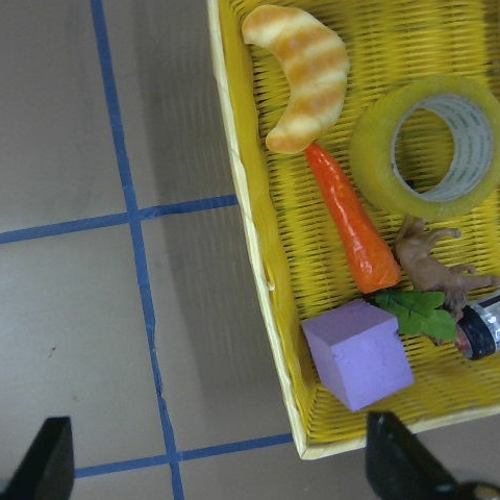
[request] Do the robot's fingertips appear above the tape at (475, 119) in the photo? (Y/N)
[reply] N.
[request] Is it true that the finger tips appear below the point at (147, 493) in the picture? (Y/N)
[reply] N.
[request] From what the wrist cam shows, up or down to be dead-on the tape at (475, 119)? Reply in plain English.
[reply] Up from the camera's view.
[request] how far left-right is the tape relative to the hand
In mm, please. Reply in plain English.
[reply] 217 millimeters to the right.
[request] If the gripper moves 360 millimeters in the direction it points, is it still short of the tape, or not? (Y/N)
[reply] N
